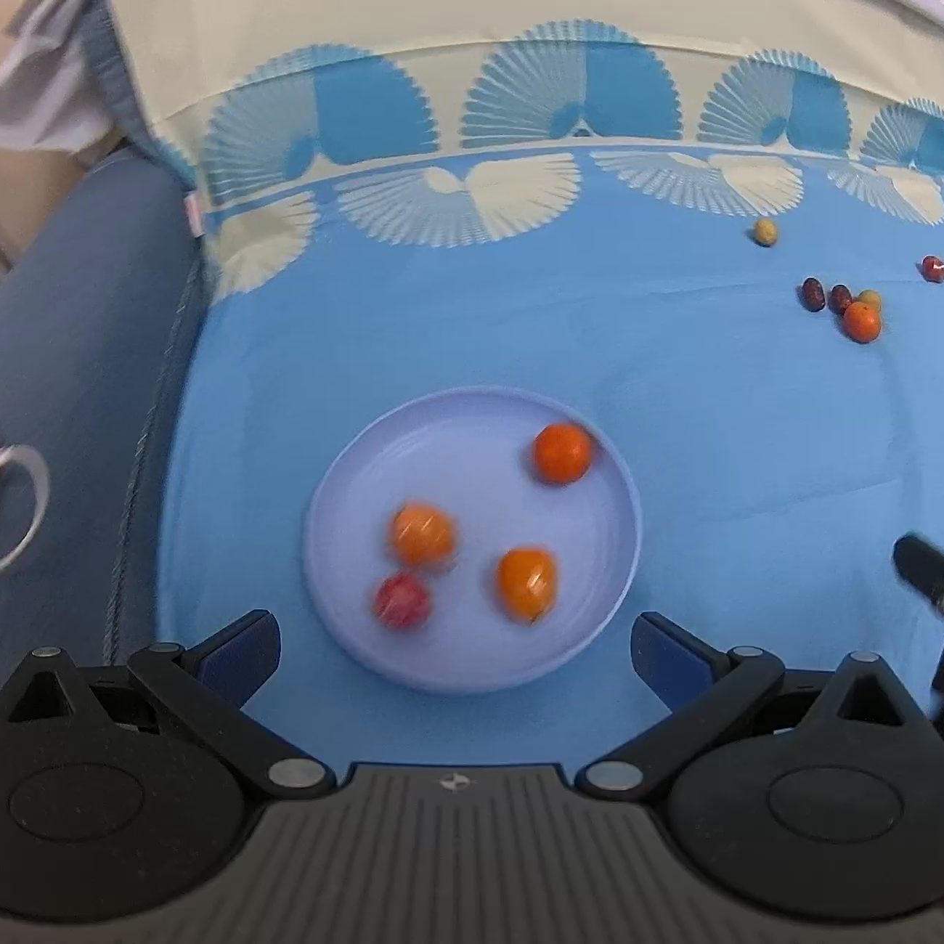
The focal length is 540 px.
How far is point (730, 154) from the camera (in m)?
0.546
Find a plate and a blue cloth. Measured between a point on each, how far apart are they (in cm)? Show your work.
Plate: pixel (359, 640), depth ≈ 29.8 cm
Blue cloth: pixel (693, 451), depth ≈ 35.4 cm
Gap across the image ≈ 24.8 cm
Depth gap = 35.4 − 29.8 = 5.6 cm
Distance = √(gap across the image² + depth gap²) = √(24.8² + 5.6²) = 25.4 cm
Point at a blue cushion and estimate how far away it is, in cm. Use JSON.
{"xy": [54, 349], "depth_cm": 30.7}
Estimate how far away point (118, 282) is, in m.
0.377
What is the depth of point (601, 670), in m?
0.287
